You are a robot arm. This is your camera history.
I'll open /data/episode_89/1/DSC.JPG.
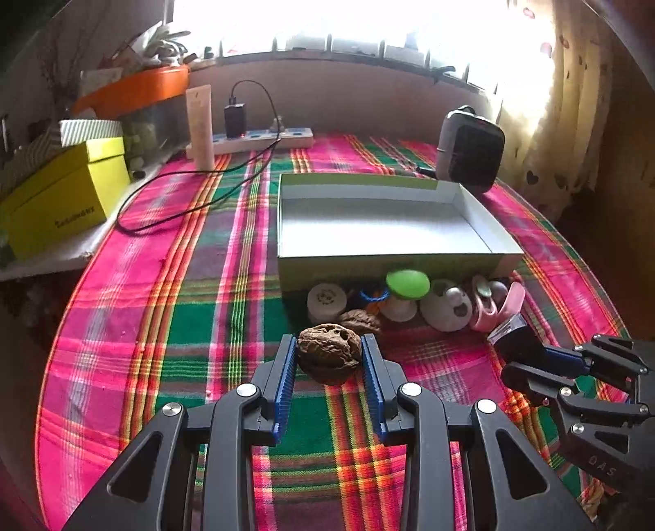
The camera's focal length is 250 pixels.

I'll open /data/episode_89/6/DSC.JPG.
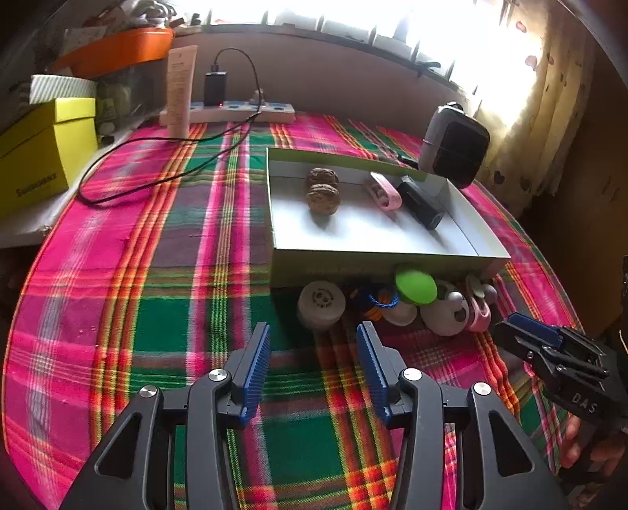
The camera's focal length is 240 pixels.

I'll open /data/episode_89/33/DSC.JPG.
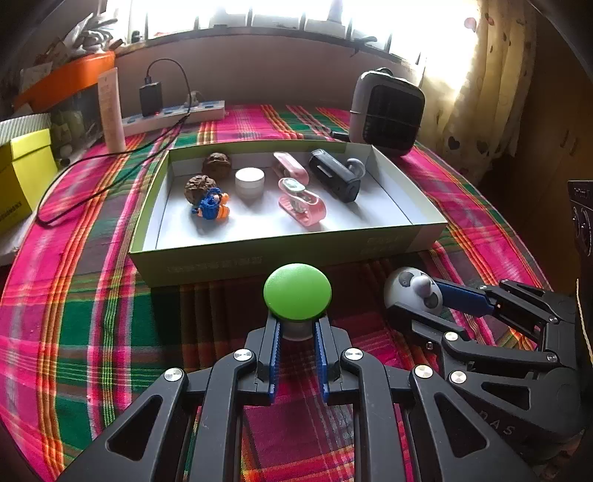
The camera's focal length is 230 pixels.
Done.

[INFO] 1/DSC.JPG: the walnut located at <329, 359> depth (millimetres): 105
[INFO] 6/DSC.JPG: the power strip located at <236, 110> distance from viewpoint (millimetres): 345
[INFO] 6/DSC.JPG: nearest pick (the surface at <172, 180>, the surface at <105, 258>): surface at <105, 258>
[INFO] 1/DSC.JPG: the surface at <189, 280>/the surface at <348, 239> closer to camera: surface at <189, 280>
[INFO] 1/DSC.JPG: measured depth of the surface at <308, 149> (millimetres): 432
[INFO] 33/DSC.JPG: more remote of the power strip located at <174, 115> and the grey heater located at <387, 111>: power strip
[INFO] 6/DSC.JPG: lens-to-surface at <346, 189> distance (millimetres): 257
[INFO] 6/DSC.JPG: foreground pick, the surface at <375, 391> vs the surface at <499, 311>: surface at <375, 391>
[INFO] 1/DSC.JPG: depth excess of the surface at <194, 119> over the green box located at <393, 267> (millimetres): 103
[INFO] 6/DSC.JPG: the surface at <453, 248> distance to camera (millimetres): 236
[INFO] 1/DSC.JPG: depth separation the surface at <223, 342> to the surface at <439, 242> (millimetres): 94
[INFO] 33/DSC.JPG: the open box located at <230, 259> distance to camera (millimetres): 131
